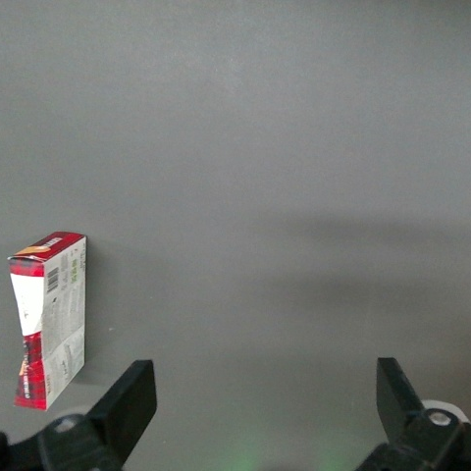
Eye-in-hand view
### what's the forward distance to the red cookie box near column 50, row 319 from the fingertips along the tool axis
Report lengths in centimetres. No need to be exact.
about 30 centimetres

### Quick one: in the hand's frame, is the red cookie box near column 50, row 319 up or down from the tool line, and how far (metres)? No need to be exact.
down 0.10 metres

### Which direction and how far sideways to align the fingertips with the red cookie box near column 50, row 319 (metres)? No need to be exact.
left 0.29 metres

